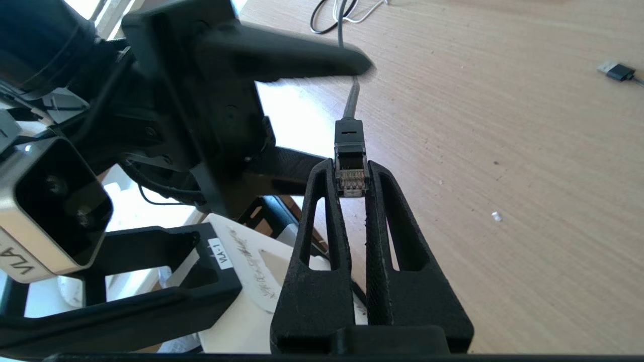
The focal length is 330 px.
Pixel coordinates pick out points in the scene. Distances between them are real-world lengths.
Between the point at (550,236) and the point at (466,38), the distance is twenty-nine centimetres.
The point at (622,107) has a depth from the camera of thirty-two centimetres.
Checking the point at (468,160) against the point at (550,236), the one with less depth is the point at (550,236).
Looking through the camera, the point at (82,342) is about twenty centimetres away.
